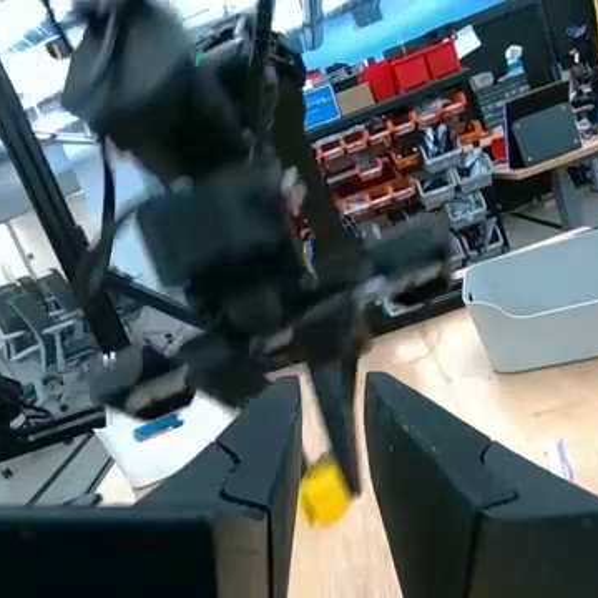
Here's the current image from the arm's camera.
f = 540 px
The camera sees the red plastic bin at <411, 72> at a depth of two hundred seventeen centimetres.
